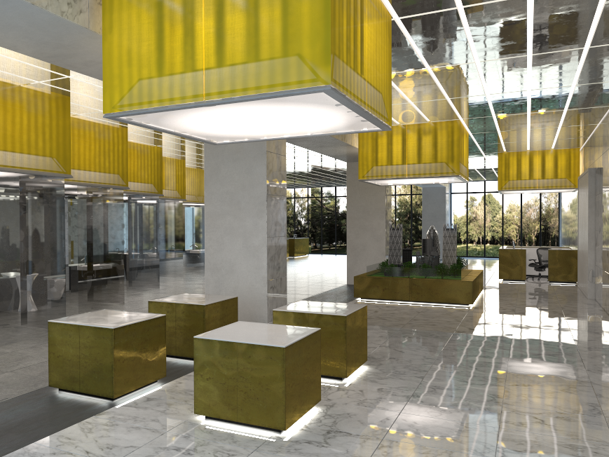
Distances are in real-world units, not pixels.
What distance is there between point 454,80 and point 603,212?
923cm

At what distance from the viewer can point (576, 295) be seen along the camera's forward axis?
25239 mm

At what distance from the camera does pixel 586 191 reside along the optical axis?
2517cm

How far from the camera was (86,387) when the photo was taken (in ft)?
28.0

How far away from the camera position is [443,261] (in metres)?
23.5

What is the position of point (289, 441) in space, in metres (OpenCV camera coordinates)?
(-0.19, 2.61, 7.53)

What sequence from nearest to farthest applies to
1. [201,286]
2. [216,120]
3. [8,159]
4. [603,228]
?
[216,120]
[8,159]
[603,228]
[201,286]

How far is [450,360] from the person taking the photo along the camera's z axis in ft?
41.8

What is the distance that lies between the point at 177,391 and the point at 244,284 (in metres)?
5.16

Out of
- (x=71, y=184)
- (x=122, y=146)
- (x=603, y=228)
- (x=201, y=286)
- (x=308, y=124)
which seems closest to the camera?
(x=308, y=124)

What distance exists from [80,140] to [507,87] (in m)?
11.2

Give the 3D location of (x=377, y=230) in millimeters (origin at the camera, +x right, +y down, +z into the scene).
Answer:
(2973, 83, 27370)

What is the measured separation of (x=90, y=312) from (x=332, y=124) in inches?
197

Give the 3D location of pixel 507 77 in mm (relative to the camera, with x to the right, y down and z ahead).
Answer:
(4340, -3344, 14941)

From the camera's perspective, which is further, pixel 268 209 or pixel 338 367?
pixel 268 209

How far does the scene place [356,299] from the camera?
2220 cm

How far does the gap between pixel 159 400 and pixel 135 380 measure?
1.66 ft

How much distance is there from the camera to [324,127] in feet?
31.6

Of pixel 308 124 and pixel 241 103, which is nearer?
pixel 241 103

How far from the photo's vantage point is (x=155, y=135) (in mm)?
21063

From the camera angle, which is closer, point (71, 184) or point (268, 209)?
point (268, 209)

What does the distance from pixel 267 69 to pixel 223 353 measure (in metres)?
3.62

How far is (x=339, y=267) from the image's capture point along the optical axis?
126 feet
